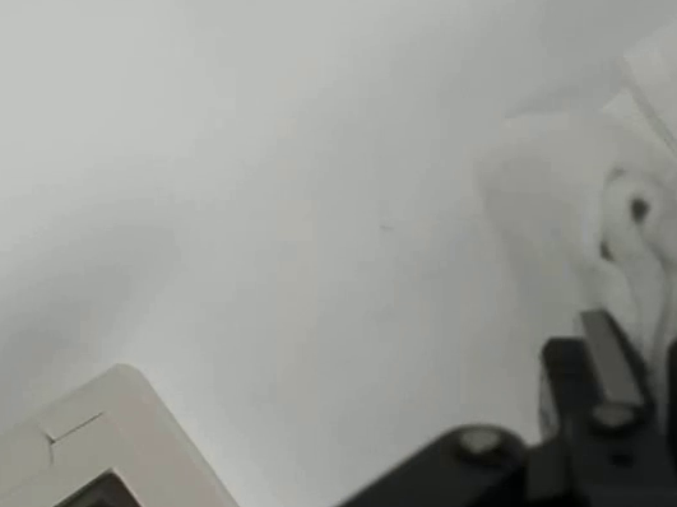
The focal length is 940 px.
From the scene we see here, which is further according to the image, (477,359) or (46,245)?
(46,245)

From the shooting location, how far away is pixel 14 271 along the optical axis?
0.503 meters

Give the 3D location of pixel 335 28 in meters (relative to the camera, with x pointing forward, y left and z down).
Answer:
(0.368, 0.000, -0.087)

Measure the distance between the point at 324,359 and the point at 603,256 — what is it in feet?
0.859

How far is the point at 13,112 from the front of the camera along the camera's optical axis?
0.472 metres

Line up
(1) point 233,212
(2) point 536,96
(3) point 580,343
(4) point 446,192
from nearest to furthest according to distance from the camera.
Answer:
1. (3) point 580,343
2. (2) point 536,96
3. (4) point 446,192
4. (1) point 233,212

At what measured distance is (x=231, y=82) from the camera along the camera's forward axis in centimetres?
40.1

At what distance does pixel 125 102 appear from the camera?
0.433m

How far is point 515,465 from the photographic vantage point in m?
0.116

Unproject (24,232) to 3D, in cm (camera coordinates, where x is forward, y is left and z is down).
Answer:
(49.2, 15.4, -1.0)

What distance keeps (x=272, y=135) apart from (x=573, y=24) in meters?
0.137

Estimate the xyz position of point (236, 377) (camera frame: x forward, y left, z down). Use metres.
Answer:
(0.446, 0.046, 0.058)

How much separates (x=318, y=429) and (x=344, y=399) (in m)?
0.024

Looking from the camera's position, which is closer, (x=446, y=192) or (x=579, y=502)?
(x=579, y=502)

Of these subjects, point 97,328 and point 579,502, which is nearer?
point 579,502

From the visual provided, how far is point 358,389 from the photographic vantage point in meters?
0.412

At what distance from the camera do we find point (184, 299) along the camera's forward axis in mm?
449

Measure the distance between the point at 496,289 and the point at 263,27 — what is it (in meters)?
0.141

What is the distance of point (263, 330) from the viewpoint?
43.0 cm

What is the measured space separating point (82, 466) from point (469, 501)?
1.137ft

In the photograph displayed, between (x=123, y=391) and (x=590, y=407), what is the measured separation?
0.361 metres

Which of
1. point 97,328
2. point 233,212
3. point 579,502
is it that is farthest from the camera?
point 97,328

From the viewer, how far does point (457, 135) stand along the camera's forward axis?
0.354 meters
